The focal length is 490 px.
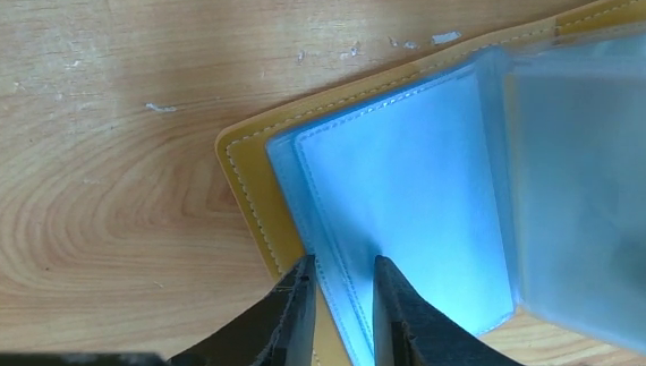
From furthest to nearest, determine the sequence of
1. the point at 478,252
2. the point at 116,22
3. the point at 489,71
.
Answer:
the point at 478,252 > the point at 489,71 > the point at 116,22

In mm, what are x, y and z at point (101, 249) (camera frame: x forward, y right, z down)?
(135, -60, 18)

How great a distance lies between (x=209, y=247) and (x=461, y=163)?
0.258 ft

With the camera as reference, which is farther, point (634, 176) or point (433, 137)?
point (433, 137)

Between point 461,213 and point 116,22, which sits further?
point 461,213

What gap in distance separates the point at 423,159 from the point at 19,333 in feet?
0.408

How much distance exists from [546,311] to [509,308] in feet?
0.043

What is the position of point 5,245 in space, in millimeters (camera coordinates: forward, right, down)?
(129, -82, 16)

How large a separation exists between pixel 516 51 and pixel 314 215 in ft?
0.244

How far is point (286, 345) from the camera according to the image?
0.081m

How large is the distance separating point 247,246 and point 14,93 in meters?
0.069

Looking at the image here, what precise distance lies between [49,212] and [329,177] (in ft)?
0.240

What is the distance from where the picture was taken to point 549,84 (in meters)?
0.127

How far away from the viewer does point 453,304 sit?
6.37 inches

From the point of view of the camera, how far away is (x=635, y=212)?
12.4 cm

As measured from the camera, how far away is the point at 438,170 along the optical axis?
0.473 ft

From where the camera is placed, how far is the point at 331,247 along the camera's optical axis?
0.145m

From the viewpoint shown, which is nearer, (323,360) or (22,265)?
(22,265)

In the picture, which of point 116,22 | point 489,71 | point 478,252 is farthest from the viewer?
point 478,252

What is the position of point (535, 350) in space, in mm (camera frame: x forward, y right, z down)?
(198, 90, 71)

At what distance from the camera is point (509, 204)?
0.152 m

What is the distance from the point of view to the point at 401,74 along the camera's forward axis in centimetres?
13.7

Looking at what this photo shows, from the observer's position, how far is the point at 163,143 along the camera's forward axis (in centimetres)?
12.9
